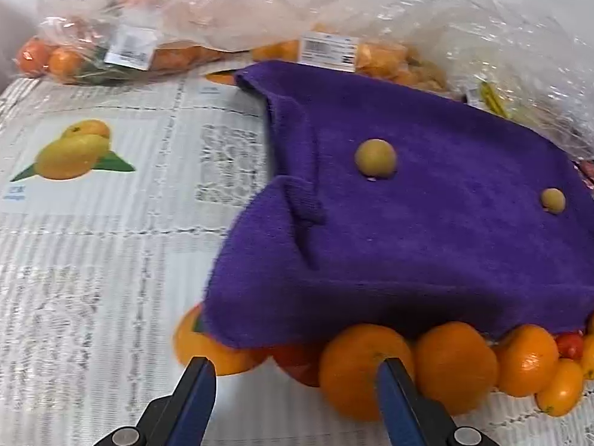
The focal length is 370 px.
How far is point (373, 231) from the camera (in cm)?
21.5
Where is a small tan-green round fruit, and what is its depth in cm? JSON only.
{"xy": [377, 155], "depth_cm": 22.9}
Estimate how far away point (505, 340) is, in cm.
17.4
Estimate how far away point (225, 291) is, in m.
0.149
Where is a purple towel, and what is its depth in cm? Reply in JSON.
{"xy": [330, 249], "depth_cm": 19.9}
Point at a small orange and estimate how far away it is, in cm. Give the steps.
Pixel: (354, 354)
Opposite edges: (333, 406), (394, 331)
Apparent size = √((394 − 333)² + (406 − 331)²) = 97 px
Real size ≈ 4.0 cm
Depth = focal length × real size / apparent size = 370 × 4.0 / 97 = 15.3 cm
